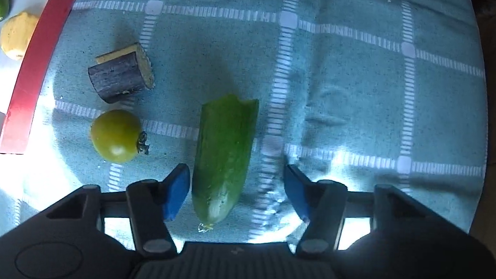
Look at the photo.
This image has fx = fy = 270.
What's the actual width across the small cucumber located at (227,123) (millimeters)? Tell me briefly.

About 30 mm.

Range to the small cucumber located at (227,123) (millimeters)? Answer in a sentence.

It's about 148 mm away.

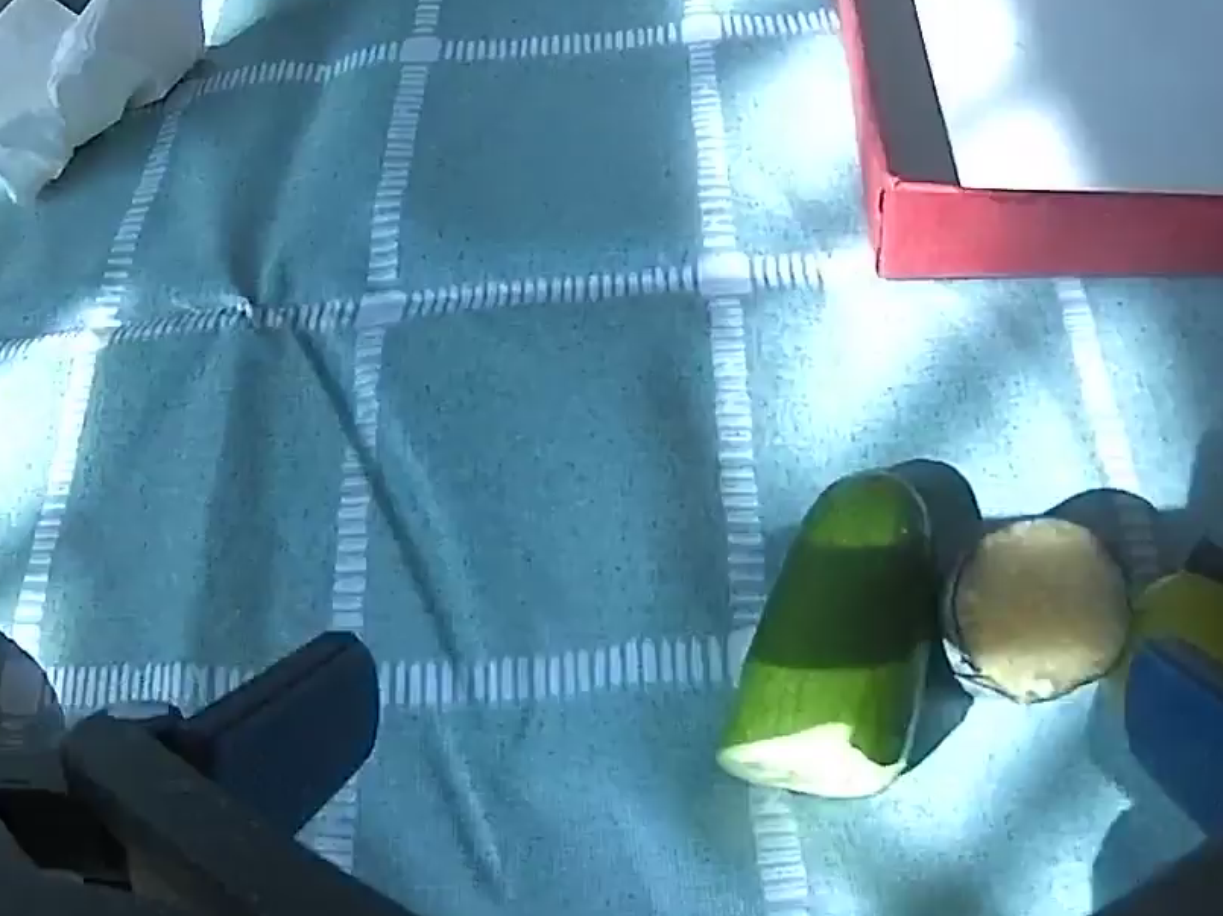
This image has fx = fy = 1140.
What's the actual width across the green cucumber located at (851,612) (millimeters)? Tell me briefly.

About 32 mm.

Range to the green cucumber located at (851,612) (millimeters)? Answer in a sentence.

It's about 205 mm away.

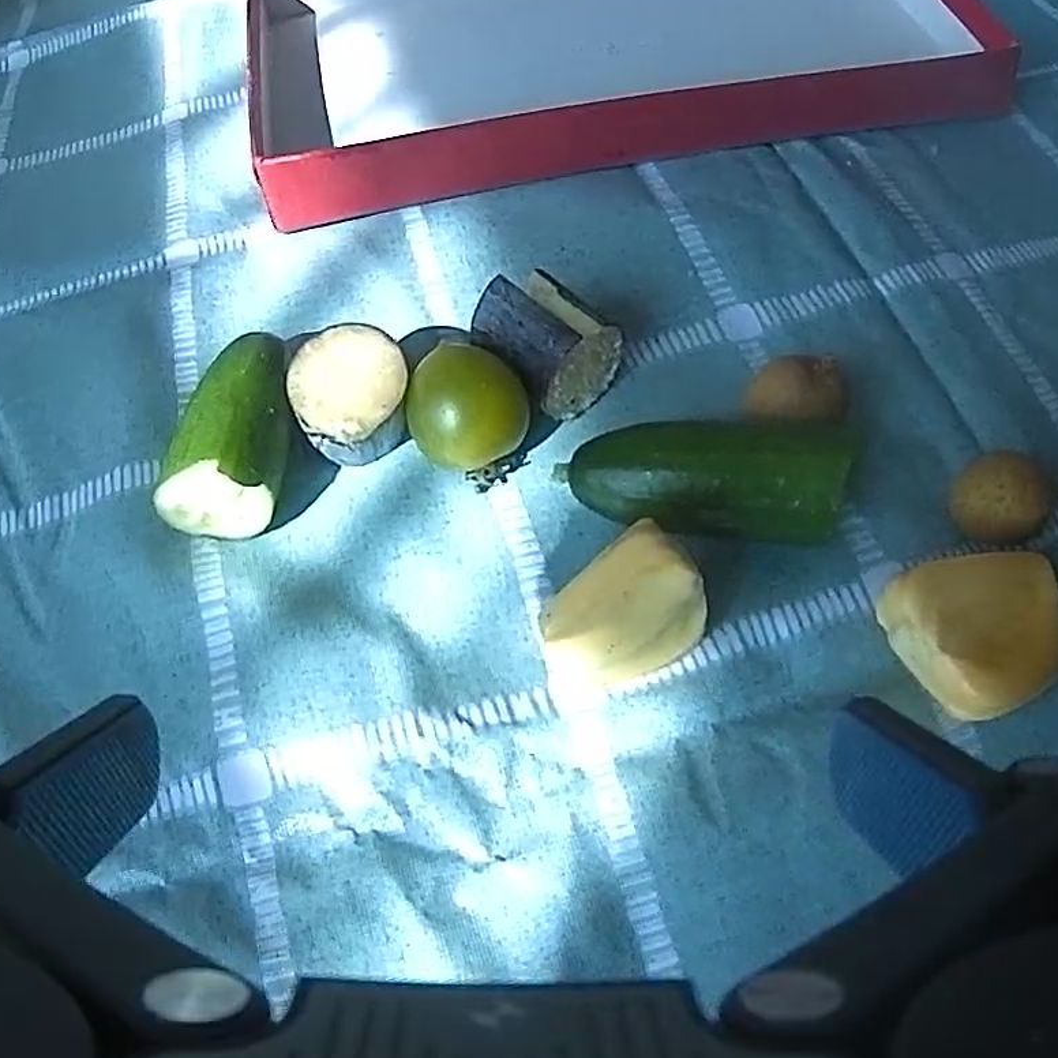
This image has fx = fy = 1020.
Range to the red box located at (516,44) (millimeters)? Answer in a sentence.

It's about 431 mm away.

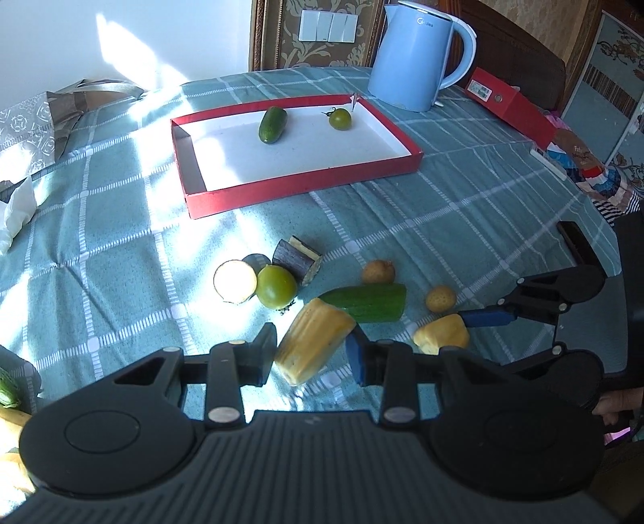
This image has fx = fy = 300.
Range to the red box located at (490,91) (millimeters)? Answer in a sentence.

It's about 616 mm away.

